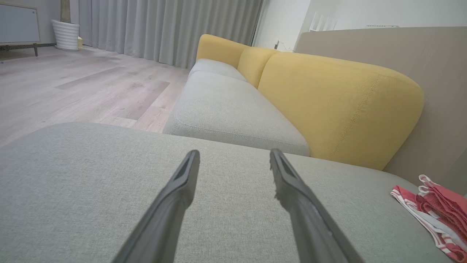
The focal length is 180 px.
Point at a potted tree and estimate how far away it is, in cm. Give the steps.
Location: (65, 29)
Edges: (52, 25), (78, 25)
Size in pixels = 78 - 52 = 26 px
Real size ~ 31.9 cm
Distance = focal length * real size / size in pixels = 180 * 31.9 / 26 = 220.8 cm
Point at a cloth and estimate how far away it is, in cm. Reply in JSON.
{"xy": [404, 197], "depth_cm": 39.7}
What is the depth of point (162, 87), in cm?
200.2
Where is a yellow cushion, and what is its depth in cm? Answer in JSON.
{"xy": [349, 101], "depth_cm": 62.1}
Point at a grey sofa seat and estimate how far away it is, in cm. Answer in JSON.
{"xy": [86, 172], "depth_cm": 26.0}
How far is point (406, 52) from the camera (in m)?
0.739
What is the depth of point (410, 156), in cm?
66.9
